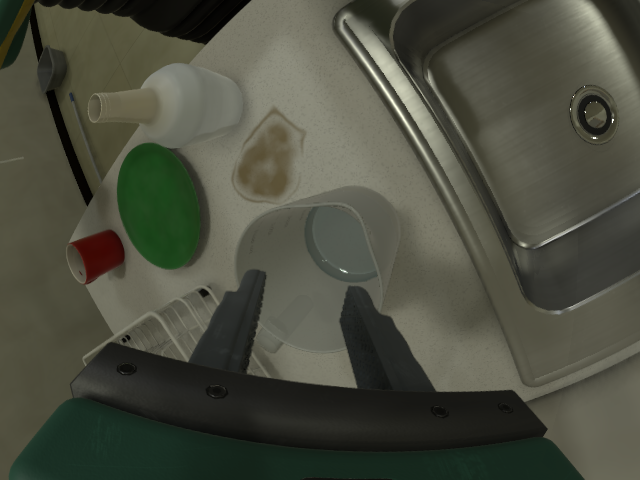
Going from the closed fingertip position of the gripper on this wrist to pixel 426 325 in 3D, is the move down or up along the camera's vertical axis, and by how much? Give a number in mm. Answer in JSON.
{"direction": "down", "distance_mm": 69}

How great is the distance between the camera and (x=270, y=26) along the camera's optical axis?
32.3cm

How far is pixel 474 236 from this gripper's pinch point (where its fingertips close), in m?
0.215

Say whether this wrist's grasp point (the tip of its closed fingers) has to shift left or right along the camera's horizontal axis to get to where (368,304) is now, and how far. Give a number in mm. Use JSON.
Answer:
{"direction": "right", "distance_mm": 33}

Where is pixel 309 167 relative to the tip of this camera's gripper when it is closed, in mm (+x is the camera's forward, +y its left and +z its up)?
(179, 3, 114)

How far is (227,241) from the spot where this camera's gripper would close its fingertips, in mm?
284

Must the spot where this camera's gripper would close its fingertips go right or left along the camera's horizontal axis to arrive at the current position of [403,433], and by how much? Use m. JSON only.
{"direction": "right", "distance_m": 0.026}

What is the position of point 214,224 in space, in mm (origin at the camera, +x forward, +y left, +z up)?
(439, 146, 21)

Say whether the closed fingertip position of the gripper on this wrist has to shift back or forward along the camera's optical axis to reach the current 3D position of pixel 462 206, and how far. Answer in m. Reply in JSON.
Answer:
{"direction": "forward", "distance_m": 0.127}

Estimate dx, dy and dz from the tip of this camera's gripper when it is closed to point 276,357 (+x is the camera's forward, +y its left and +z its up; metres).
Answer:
(0.292, 0.057, -0.146)

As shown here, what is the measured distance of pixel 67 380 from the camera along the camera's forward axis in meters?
1.379

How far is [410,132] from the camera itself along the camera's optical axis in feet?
1.002

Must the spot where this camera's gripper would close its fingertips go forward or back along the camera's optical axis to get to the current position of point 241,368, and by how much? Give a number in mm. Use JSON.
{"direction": "back", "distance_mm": 90}

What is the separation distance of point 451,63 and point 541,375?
1.461 feet

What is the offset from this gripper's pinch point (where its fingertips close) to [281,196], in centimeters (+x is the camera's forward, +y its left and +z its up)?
(20.3, 3.7, 8.4)

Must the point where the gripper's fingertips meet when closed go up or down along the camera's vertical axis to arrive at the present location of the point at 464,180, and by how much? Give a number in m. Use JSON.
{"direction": "up", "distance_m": 0.092}

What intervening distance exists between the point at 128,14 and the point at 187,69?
364mm

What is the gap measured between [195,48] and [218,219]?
1.382 meters

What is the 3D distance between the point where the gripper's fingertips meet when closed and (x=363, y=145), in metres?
0.206

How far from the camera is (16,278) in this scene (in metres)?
1.347
